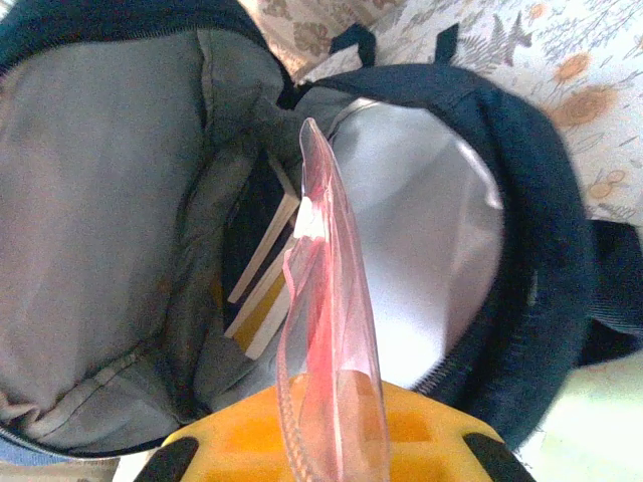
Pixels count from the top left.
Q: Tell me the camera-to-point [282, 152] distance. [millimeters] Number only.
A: 358
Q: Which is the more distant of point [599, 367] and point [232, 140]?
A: point [232, 140]
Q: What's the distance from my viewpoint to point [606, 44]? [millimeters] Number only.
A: 270
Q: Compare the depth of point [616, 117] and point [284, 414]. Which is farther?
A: point [616, 117]
